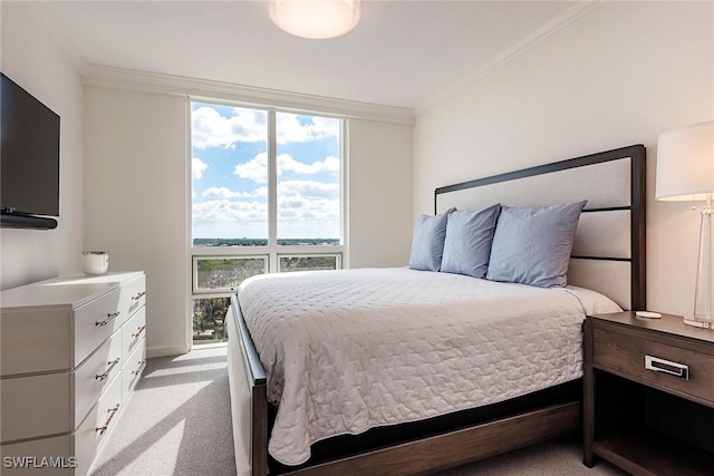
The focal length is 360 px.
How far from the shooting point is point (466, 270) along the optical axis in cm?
251

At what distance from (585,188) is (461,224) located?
0.81 metres

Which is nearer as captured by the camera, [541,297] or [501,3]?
[541,297]

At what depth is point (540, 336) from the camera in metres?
1.62

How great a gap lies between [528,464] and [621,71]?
218cm

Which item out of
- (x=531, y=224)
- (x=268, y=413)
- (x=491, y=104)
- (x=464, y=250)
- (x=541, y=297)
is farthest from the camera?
(x=491, y=104)

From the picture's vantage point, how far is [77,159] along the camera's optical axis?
2961 millimetres

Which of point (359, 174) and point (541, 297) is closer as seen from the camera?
point (541, 297)

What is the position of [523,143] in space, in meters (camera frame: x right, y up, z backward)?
(1.28, 0.73, -2.75)

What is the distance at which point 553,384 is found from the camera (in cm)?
165

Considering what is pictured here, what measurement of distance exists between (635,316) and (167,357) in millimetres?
3495

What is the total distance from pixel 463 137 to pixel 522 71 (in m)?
0.79

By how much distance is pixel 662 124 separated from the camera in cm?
186

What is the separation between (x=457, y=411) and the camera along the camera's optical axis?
1.48m

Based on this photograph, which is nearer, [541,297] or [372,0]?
[541,297]

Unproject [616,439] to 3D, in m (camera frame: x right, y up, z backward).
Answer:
(1.22, -0.95, -1.68)

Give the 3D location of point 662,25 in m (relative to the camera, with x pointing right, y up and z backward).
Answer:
(1.60, 1.12, -1.87)

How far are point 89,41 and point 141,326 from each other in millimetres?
2143

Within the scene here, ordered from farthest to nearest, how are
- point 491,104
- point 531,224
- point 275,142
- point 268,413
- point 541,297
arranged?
point 275,142
point 491,104
point 531,224
point 541,297
point 268,413

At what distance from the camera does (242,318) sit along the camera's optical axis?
6.54 feet

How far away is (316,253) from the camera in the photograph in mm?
3986

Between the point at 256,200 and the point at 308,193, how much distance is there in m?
0.57

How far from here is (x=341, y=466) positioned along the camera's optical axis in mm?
1262
